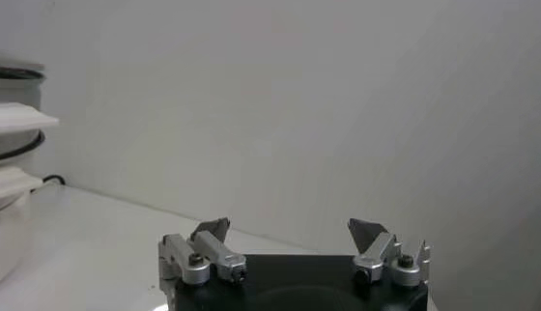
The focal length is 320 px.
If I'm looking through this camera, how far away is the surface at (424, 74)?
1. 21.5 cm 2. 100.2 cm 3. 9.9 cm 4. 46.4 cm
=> 4. 46.4 cm
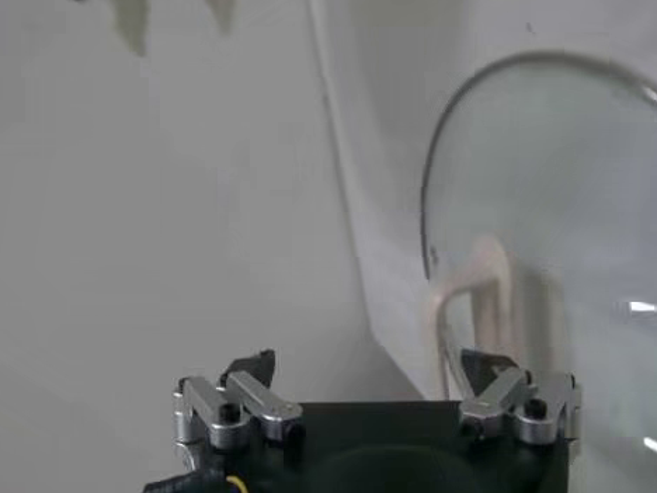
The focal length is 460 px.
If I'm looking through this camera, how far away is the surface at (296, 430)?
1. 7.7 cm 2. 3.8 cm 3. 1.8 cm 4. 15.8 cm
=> 4. 15.8 cm
